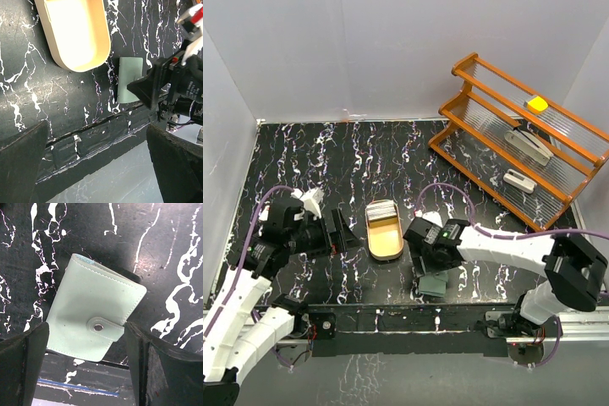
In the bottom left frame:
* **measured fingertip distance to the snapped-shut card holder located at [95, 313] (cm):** 1.7
